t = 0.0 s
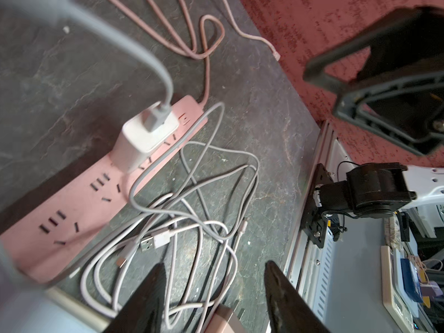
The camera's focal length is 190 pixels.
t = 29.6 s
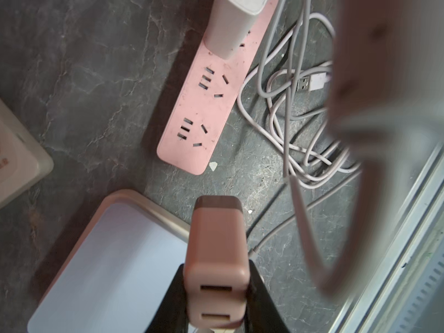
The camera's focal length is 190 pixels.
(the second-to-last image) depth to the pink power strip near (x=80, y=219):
148 millimetres
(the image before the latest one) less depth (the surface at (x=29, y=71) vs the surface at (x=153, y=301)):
the surface at (x=153, y=301)
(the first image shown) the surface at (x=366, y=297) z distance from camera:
464 millimetres
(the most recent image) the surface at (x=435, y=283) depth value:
279 millimetres
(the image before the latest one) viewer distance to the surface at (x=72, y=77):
196 millimetres
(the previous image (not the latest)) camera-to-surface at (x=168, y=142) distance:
217 millimetres
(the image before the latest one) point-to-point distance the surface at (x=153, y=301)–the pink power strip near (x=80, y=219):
114 millimetres
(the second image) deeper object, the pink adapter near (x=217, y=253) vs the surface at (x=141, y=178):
the surface at (x=141, y=178)
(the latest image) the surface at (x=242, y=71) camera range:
158 millimetres
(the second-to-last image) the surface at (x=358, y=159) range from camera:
668 millimetres
